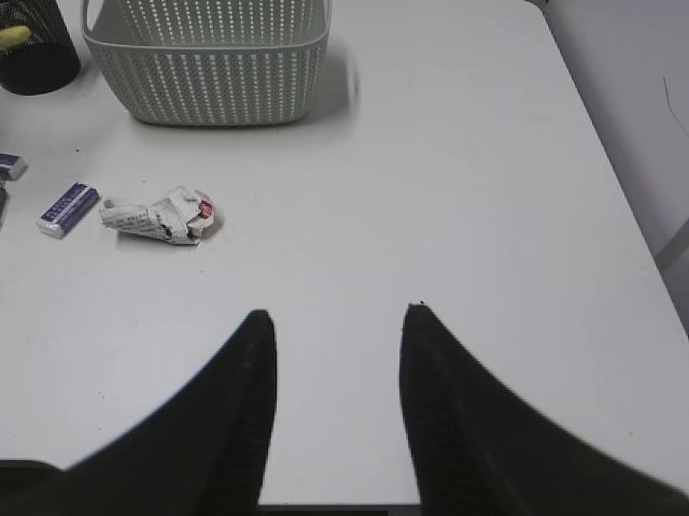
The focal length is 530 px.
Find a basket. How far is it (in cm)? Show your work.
Location: (207, 59)
Edge pixels: (96, 63), (324, 63)
Apparent span = 324 - 96 = 228 px
Real span: about 18.9 cm
Depth = focal length * real span / apparent span = 530 * 18.9 / 228 = 43.9 cm
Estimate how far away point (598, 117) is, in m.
0.562
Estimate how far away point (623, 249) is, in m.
0.433
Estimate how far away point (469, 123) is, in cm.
52.1
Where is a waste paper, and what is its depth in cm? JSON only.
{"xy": [163, 215], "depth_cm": 40.4}
